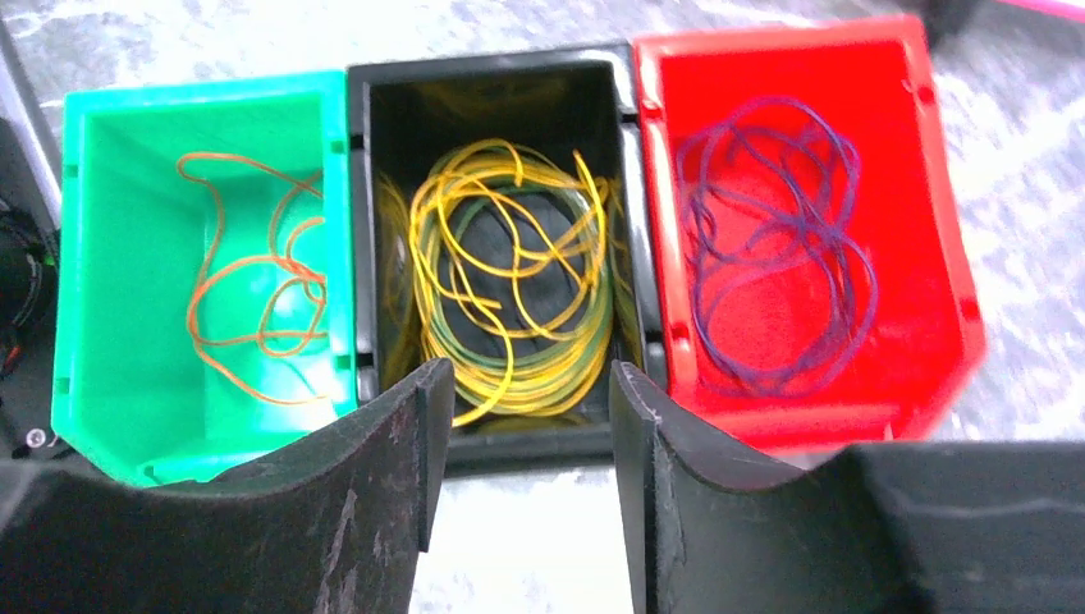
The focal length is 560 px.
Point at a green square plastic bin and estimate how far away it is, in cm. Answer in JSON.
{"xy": [152, 415], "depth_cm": 25.6}
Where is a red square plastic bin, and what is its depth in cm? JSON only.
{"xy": [848, 67], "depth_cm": 23.8}
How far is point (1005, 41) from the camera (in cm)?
30.7
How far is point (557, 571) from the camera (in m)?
0.278
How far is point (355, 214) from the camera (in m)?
0.224
